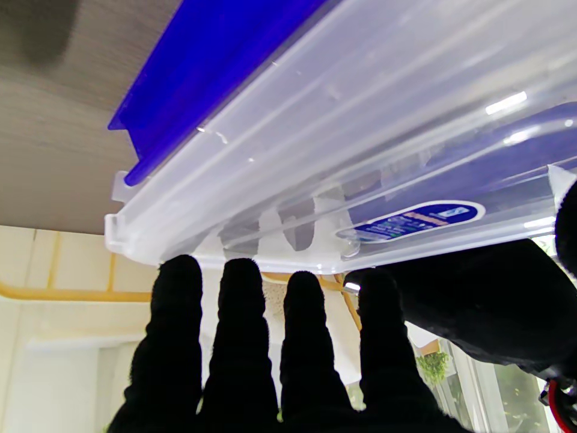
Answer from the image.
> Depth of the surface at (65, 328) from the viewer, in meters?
Close to 0.317 meters.
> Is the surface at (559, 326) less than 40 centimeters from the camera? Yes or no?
Yes
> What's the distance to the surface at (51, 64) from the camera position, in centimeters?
About 12.5 centimeters.
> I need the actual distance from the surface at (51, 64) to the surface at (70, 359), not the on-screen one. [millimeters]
Roughly 296 millimeters.
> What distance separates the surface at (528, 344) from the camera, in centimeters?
Around 17.4 centimeters.
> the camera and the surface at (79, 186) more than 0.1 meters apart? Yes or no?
Yes
